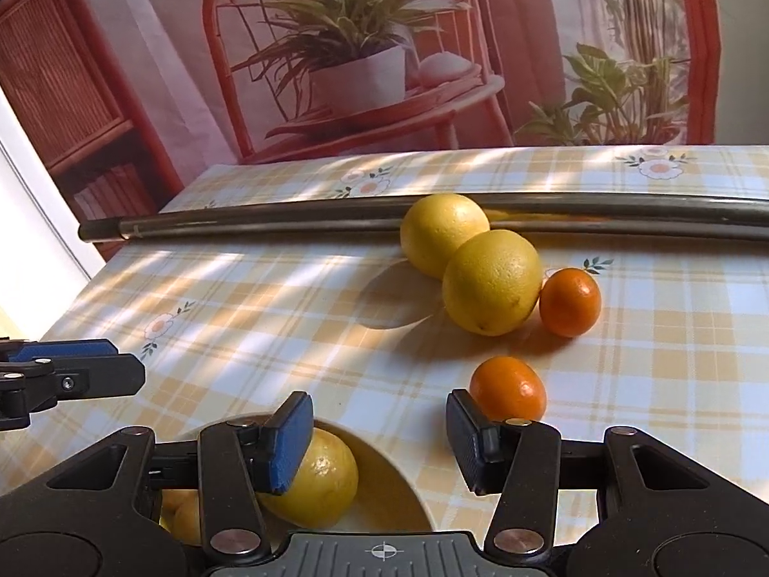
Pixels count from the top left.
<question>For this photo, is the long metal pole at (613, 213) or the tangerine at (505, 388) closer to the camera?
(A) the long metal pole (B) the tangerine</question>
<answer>B</answer>
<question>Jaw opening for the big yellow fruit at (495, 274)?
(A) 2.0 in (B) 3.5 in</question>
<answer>A</answer>
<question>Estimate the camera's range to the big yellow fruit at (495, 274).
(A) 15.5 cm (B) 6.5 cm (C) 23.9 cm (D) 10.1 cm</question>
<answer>C</answer>
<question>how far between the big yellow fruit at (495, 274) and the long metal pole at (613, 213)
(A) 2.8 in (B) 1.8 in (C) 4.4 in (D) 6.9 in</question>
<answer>C</answer>
